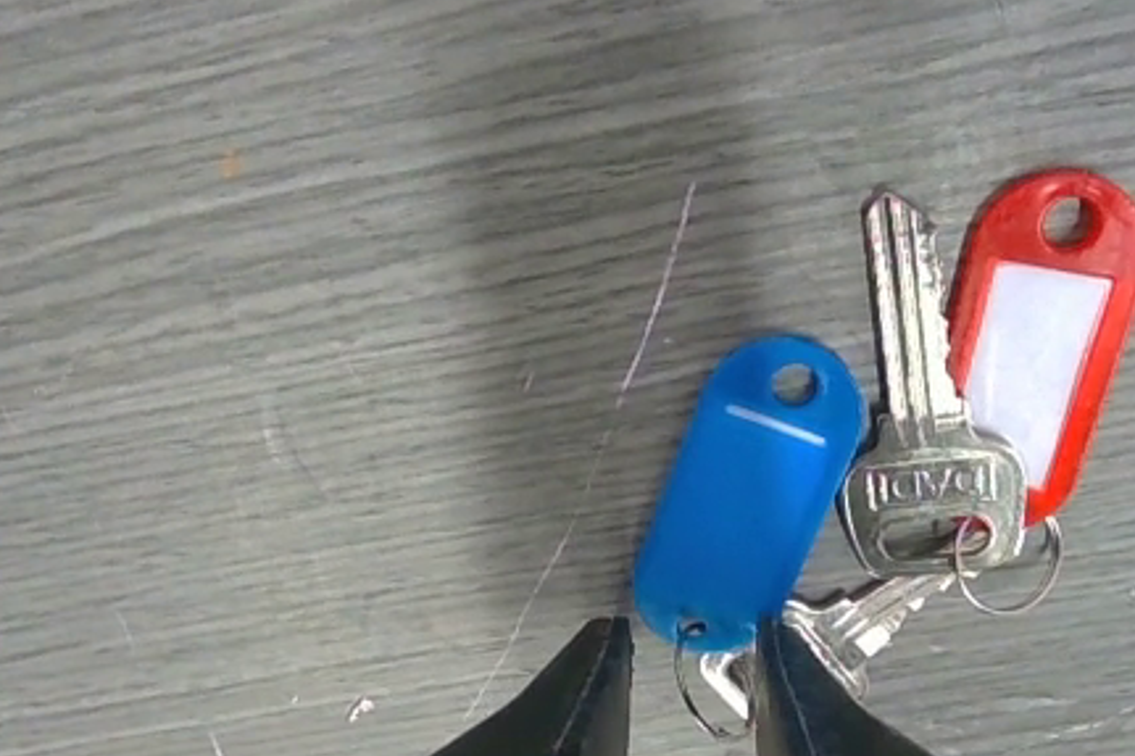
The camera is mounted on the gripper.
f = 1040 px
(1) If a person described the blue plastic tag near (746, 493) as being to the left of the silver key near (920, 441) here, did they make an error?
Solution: No
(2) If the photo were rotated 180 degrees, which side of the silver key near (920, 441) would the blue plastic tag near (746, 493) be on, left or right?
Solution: Right
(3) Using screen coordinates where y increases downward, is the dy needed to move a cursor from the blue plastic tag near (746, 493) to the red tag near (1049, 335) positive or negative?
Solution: Negative
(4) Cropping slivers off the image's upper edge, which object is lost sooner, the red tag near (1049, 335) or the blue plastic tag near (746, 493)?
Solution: The red tag
